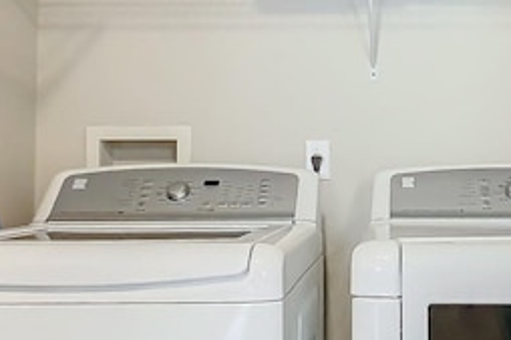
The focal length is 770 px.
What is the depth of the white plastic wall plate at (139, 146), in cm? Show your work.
Edge pixels: (85, 146), (192, 146)
Physical size ≈ 28.5 cm
Size in pixels = 192 − 85 = 107 px
Distance from the camera = focal length × physical size / size in pixels = 770 × 28.5 / 107 = 205.1 cm
